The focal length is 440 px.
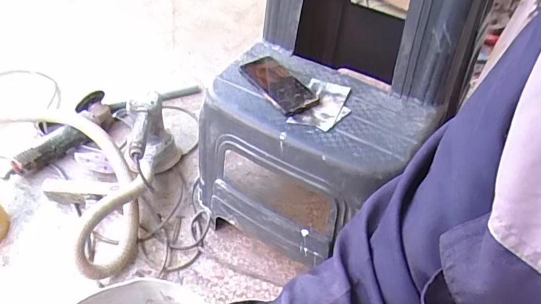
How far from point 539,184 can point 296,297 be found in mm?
202

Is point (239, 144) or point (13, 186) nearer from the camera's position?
point (239, 144)

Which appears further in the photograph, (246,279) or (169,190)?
(169,190)

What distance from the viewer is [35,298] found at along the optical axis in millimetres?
870

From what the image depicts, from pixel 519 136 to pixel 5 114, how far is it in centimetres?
130.3

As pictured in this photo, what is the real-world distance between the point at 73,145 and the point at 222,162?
51.3 centimetres

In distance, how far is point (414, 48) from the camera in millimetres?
743

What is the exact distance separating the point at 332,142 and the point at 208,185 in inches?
13.25

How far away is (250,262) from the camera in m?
0.93

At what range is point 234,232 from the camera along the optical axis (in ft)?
3.21

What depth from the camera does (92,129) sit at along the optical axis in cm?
107.9

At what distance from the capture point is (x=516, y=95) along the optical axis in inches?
9.43

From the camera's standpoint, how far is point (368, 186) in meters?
0.70

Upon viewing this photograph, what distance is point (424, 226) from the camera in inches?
11.85

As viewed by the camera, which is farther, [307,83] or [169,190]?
[169,190]

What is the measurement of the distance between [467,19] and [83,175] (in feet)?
2.96

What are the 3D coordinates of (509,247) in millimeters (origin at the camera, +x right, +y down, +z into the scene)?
(127, 51, 235)

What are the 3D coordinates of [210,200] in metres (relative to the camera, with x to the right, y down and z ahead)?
(-0.129, 0.105, 0.949)

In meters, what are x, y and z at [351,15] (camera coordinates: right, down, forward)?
(0.211, -0.355, 1.143)

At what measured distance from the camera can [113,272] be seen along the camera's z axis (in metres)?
0.88

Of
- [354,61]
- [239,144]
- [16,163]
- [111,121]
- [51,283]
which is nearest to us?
[239,144]

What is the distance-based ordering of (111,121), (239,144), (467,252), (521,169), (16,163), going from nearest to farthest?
(521,169)
(467,252)
(239,144)
(16,163)
(111,121)

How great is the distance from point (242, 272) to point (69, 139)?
58.5 centimetres
